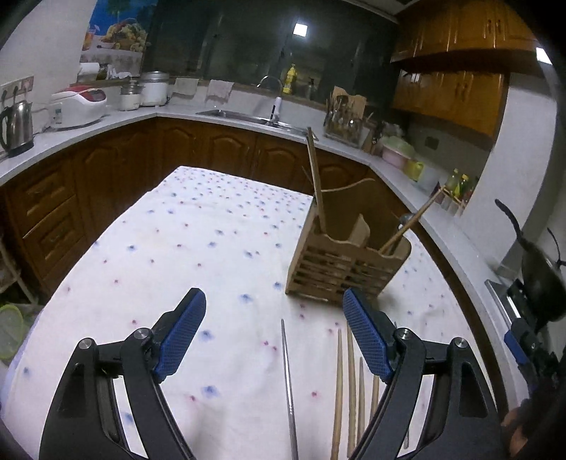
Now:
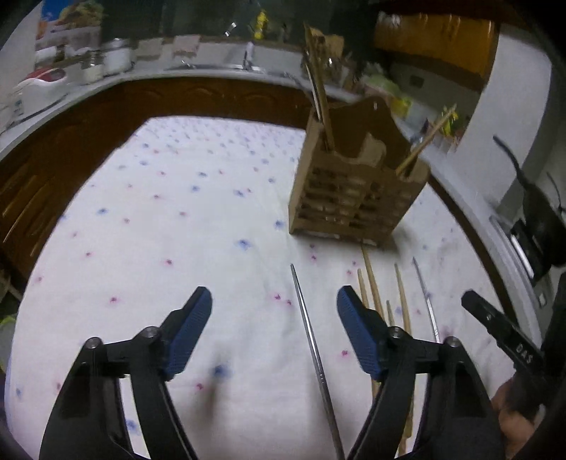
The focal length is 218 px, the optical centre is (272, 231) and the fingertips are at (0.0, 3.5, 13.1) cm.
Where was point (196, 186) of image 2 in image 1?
[213, 242]
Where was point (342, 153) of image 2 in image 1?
[332, 236]
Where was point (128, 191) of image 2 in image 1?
[155, 235]
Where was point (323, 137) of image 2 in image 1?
[316, 221]
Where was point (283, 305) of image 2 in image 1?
[269, 350]
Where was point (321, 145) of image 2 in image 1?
[314, 229]
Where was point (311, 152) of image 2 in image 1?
[307, 233]
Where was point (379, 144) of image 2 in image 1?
[365, 227]
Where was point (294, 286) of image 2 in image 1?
[281, 336]
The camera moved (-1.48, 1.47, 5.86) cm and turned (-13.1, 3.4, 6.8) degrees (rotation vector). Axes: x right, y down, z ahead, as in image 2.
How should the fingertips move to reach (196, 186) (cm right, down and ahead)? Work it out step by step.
Same point in image 1: (213, 242)
Lens distortion: too large to triangulate
Depth by eye ≈ 30.0 cm
Right of the camera ≈ -11.2 cm
Down from the camera ≈ -6.6 cm
Offset = (right, down, depth) - fingertips = (-11.2, -6.6, 30.0) - (0.0, 3.5, 13.1) = (-11.2, -10.1, 16.9) cm
Between the fingers? no
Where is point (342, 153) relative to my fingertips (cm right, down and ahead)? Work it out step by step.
Same point in image 1: (332, 236)
Lens distortion: too large to triangulate
Depth by eye ≈ 25.0 cm
Right of the camera ≈ 8.8 cm
Down from the camera ≈ -9.8 cm
Offset = (right, down, depth) - fingertips = (8.8, -9.8, 25.0) - (0.0, 3.5, 13.1) = (8.8, -13.3, 11.9) cm
Between the fingers? no
